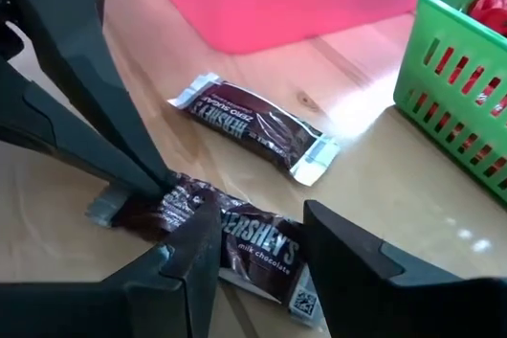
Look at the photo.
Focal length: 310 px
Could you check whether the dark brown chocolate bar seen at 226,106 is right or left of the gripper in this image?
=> left
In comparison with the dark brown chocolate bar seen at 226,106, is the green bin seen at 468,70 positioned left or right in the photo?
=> right
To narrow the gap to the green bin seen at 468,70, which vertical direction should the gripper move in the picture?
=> up
